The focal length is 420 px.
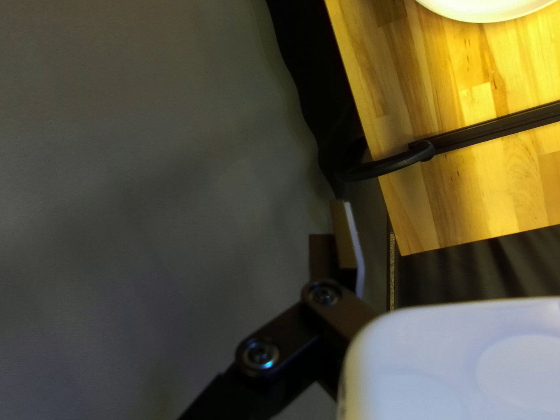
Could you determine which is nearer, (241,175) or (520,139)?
(241,175)

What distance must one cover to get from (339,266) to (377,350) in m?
0.039

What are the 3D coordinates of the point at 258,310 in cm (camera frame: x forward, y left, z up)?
(36.4, 1.9, -8.7)

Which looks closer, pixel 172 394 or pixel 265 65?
pixel 172 394

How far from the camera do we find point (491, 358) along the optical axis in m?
0.068

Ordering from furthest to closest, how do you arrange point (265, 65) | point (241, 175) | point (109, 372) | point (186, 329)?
1. point (265, 65)
2. point (241, 175)
3. point (186, 329)
4. point (109, 372)

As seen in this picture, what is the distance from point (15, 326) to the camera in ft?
0.691

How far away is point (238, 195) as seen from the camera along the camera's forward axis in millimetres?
377

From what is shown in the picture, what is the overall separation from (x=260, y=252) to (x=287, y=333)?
0.286 m

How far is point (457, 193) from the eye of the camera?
50.0 cm

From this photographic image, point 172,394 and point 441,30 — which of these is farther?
point 441,30

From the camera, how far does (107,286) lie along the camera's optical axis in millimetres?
255

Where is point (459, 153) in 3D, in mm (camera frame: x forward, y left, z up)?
(480, -209, 66)

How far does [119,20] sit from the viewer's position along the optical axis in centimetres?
30.6

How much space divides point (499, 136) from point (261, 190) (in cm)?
27.5

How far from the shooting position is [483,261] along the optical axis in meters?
0.503

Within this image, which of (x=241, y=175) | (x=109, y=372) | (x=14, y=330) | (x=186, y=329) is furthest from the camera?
(x=241, y=175)

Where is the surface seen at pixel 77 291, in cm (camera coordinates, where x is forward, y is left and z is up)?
(24.0, 11.4, -4.6)

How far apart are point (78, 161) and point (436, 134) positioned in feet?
1.223

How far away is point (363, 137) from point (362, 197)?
0.076 m

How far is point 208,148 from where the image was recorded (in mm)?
356

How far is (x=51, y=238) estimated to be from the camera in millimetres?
234

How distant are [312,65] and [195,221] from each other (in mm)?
249
